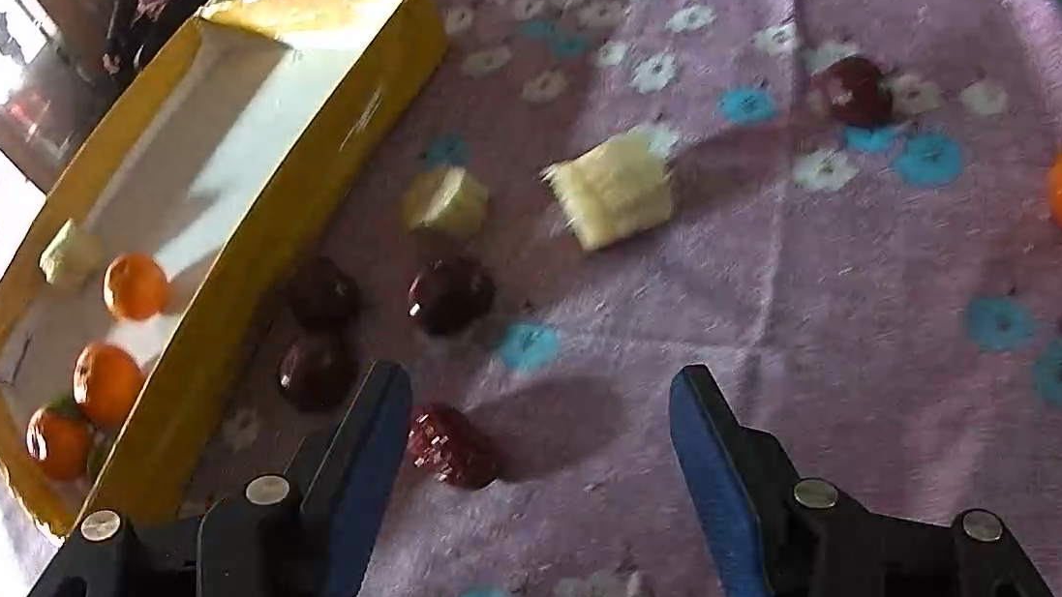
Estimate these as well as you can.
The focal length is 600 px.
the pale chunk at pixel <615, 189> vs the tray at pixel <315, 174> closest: pale chunk
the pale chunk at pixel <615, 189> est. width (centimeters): 3
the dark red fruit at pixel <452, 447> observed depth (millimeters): 155
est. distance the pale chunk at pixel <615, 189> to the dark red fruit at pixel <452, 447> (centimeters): 9
